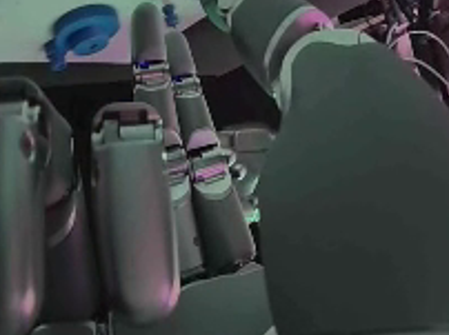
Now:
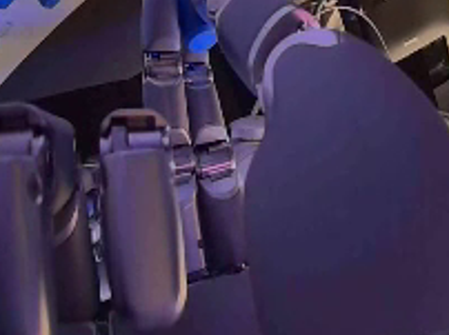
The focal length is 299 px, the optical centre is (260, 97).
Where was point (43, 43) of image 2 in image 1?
[184, 31]
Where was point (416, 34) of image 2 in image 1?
out of view
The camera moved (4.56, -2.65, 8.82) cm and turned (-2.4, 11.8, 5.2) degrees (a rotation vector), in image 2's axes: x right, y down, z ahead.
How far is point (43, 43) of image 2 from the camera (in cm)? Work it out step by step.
Same point in image 1: (184, 31)
Lens distortion: too large to triangulate
Estimated depth ~ 26.7 cm
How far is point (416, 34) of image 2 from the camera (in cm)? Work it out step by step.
Same point in image 1: out of view, so can't triangulate
Estimated depth ~ 136.5 cm
